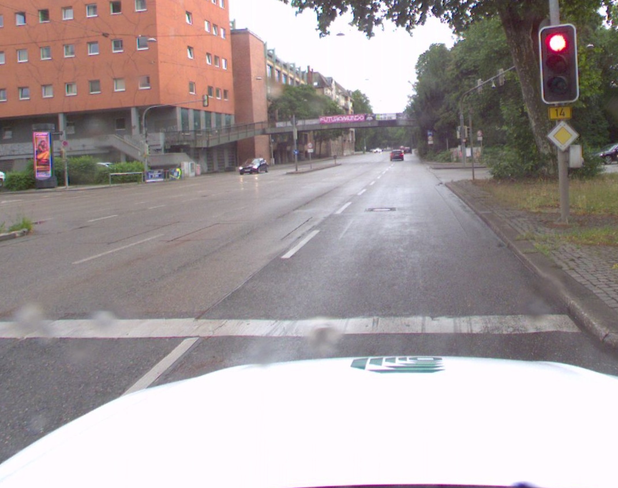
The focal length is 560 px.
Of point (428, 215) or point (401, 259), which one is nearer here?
point (401, 259)

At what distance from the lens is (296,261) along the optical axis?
8.04m

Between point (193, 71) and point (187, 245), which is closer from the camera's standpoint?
point (187, 245)

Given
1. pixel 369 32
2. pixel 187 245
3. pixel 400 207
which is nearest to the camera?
pixel 187 245

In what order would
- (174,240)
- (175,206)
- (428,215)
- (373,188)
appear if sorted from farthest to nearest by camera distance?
1. (373,188)
2. (175,206)
3. (428,215)
4. (174,240)

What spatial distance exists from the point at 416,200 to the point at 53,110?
2154 inches

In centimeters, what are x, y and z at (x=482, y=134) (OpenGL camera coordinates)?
(1654, 1008, -5057)

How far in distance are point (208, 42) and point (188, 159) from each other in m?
17.8

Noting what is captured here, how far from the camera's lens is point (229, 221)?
13.5 meters

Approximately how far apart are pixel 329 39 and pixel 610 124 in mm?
51556

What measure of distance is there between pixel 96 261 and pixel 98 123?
59108 millimetres

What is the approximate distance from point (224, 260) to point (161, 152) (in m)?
52.5

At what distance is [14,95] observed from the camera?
62270mm

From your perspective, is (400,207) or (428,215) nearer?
(428,215)

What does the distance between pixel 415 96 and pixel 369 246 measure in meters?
63.1

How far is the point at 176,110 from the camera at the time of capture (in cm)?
6046

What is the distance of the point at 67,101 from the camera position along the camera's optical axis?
199ft

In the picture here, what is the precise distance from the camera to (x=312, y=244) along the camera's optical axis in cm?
941

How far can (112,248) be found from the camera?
10463 mm

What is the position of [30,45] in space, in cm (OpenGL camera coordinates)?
(-2890, 2083, -6082)

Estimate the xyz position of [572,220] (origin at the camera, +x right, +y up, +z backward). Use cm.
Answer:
(480, 39, -969)

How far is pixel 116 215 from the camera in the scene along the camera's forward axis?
16.5m

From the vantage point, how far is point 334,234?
10.4m
